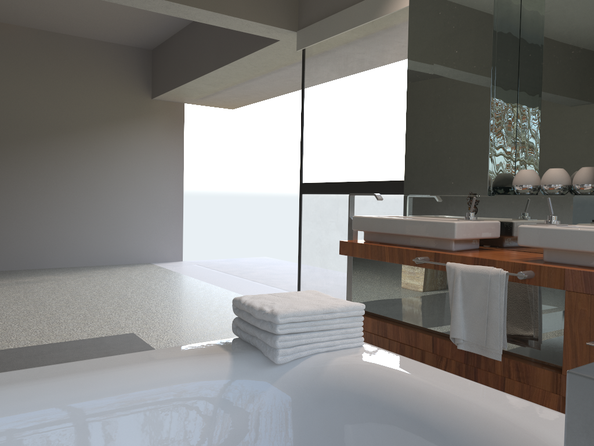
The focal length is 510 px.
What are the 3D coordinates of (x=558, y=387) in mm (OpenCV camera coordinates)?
(987, 638, 1943)

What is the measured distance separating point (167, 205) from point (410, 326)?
545 cm

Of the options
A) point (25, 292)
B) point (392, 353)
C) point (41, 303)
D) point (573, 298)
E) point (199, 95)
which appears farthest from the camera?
point (199, 95)

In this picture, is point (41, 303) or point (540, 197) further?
point (41, 303)

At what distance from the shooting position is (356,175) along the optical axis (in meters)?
6.22

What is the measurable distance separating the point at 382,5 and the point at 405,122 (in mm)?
2463

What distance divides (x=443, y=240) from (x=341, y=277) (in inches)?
306

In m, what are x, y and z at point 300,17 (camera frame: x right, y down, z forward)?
(0.03, -1.63, 4.19)

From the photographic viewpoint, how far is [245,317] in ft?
5.10

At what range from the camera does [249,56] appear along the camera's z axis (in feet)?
16.3

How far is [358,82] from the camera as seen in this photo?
20.7 ft

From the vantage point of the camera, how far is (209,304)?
4556mm

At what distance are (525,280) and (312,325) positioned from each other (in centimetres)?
105

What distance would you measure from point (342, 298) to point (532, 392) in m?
7.04

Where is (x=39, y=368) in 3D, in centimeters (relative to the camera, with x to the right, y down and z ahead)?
(-65, 38, 130)

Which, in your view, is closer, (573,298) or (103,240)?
(573,298)

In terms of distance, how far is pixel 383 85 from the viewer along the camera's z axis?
19.7 feet

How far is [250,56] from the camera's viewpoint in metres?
4.95

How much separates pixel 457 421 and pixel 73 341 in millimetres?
2857

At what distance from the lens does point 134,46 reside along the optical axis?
706 centimetres

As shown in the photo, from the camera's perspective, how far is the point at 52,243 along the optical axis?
21.7 ft

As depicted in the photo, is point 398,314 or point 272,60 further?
point 272,60

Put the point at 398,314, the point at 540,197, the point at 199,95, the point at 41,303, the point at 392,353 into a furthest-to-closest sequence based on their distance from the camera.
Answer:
the point at 199,95, the point at 41,303, the point at 398,314, the point at 540,197, the point at 392,353
